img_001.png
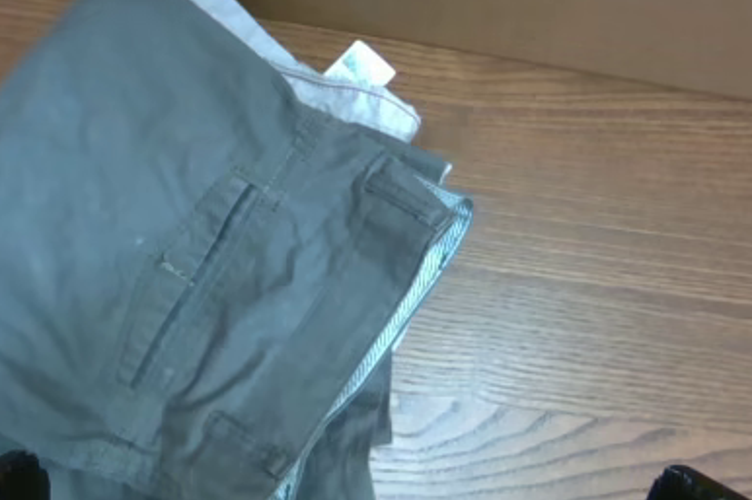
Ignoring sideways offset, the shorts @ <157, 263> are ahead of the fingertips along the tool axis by 0.23 m.
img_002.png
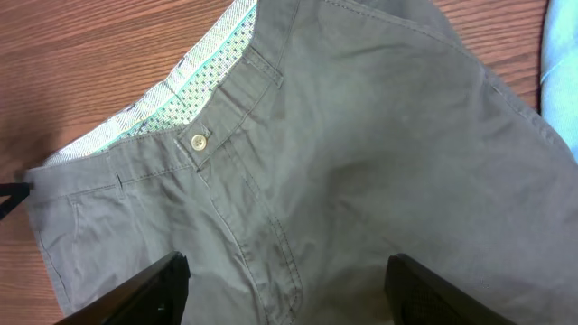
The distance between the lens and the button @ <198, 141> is 0.27 m.
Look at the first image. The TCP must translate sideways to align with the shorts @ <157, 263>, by 0.10 m left.
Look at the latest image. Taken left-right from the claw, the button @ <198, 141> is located 0.08 m left.
